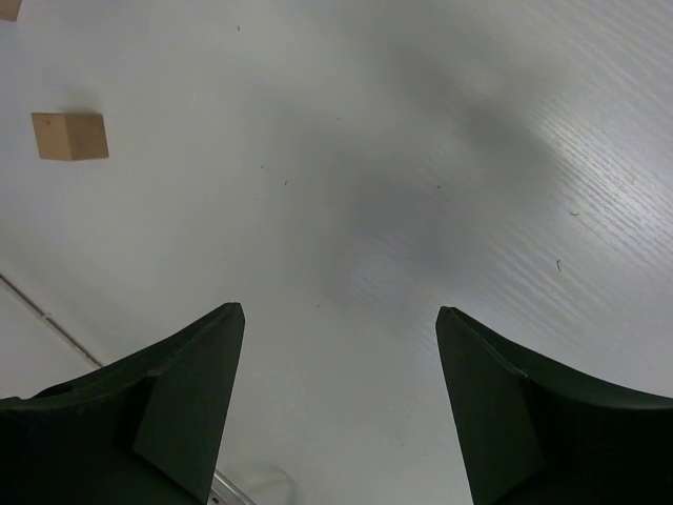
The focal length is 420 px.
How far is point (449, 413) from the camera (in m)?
0.26
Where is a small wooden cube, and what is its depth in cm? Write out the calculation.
Position in the image: (68, 137)
Endpoints: (70, 114), (70, 160)
Size in the image = 160 − 114 = 46 px
Actual size ≈ 2.9 cm
Distance from the camera = focal length × actual size / size in the image = 420 × 2.9 / 46 = 26.5 cm
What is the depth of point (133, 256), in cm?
31.4
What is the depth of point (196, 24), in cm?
24.2
